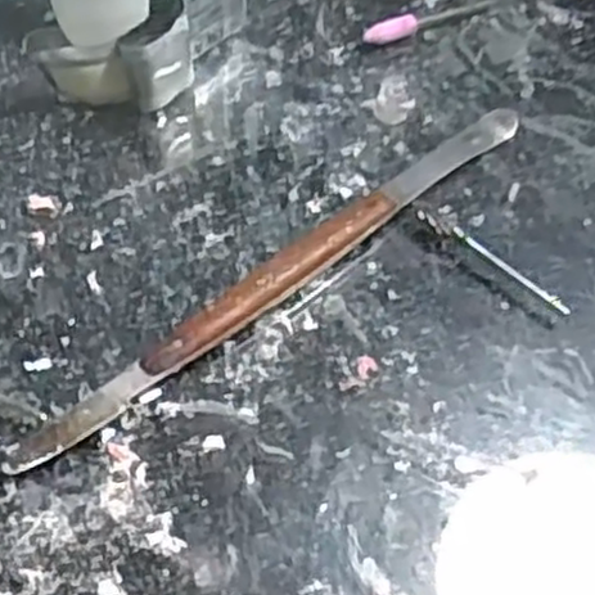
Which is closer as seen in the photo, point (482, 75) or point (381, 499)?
point (381, 499)

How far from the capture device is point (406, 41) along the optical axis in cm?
31.2

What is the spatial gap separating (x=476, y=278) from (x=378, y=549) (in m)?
0.083

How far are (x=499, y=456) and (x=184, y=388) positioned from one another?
0.266 ft

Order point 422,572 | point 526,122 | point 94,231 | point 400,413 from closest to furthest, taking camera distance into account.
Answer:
1. point 422,572
2. point 400,413
3. point 94,231
4. point 526,122

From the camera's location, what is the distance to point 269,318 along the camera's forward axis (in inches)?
10.11

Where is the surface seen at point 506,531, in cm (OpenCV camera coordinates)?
(5.0, 5.6, 22.9)

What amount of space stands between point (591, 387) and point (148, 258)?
123 millimetres

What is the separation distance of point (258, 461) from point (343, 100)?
121mm

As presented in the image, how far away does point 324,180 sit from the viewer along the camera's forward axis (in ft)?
0.928

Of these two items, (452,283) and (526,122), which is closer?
(452,283)

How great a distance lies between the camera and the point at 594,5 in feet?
1.068

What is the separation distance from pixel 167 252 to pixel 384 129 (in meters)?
0.078

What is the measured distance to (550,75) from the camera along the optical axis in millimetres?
307

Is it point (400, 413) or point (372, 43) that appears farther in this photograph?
point (372, 43)

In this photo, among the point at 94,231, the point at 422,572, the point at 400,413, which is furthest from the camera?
the point at 94,231

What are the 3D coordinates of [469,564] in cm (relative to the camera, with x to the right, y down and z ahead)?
(4.1, 6.3, 22.5)

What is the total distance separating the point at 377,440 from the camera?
0.241 meters

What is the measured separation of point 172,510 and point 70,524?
2.5 cm

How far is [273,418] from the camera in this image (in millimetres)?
243

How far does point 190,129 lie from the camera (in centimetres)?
29.1

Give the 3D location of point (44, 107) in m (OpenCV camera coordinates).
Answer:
(-0.078, -0.058, 0.295)

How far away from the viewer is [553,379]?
25.3cm
